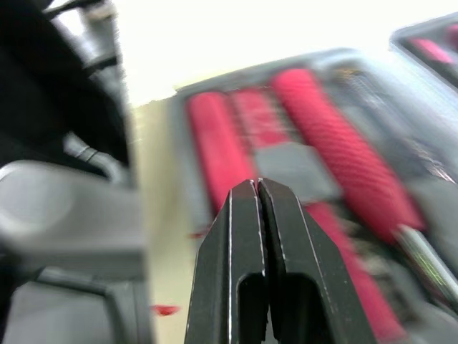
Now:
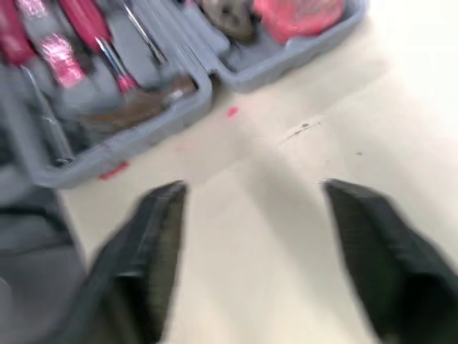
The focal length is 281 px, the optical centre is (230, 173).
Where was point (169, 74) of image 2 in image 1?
out of view
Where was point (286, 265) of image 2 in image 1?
out of view
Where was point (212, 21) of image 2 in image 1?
out of view
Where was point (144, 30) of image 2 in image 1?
out of view
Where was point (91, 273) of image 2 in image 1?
on the gripper
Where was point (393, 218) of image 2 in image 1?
on the gripper
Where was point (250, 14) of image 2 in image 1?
out of view
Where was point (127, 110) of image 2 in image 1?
out of view
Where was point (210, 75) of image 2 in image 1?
out of view
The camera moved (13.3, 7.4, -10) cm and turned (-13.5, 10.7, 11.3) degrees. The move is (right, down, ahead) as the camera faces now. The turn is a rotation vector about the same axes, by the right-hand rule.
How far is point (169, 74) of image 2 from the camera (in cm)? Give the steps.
Match in image 1: out of view, so can't triangulate
Estimated depth ≈ 20.3 cm
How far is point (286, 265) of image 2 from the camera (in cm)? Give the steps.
Match in image 1: out of view, so can't triangulate
Estimated depth ≈ 16.1 cm
